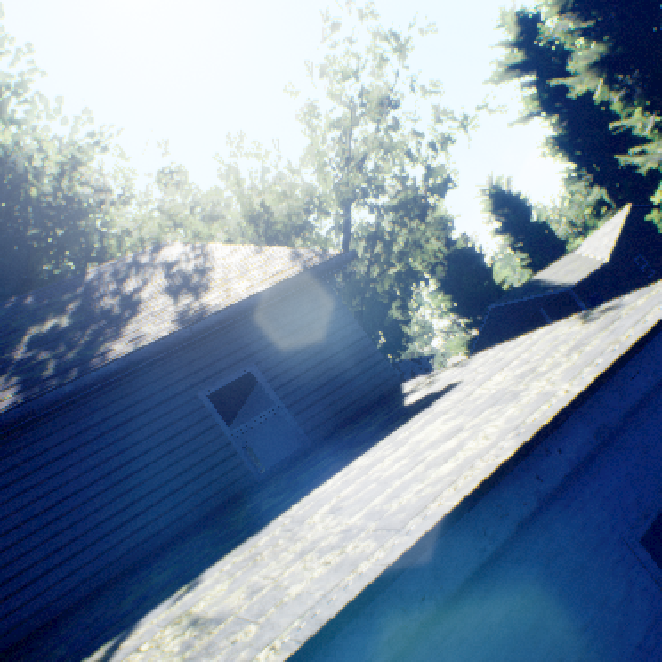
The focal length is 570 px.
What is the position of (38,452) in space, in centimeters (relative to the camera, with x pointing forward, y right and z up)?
(713, -371, -158)

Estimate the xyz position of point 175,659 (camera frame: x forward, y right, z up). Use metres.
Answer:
(3.06, -0.89, -1.89)

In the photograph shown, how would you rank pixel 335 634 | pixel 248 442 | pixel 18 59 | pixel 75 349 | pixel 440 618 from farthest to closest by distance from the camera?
pixel 18 59 → pixel 248 442 → pixel 75 349 → pixel 440 618 → pixel 335 634

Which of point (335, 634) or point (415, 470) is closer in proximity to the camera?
point (335, 634)

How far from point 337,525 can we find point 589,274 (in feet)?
115

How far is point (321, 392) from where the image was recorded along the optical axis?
9016 mm

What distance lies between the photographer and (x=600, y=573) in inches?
131

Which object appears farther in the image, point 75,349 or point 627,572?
point 75,349

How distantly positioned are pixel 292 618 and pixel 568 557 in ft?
5.72

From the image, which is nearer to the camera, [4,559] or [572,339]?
[572,339]

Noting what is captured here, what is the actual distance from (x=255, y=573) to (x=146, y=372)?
16.2 feet

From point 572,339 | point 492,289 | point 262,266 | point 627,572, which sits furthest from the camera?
point 492,289

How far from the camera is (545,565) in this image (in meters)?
3.23

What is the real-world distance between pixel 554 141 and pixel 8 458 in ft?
158

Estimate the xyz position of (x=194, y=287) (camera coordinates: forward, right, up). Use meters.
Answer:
(10.39, -2.43, 0.72)

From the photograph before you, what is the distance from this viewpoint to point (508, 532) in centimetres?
318

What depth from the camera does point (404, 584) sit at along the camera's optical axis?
281 centimetres

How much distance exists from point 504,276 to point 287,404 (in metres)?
44.7

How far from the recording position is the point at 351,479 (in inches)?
195

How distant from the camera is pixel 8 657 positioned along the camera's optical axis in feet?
18.8

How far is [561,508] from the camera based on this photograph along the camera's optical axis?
347cm

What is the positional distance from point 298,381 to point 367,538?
575cm

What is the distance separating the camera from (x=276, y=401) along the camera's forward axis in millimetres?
8656
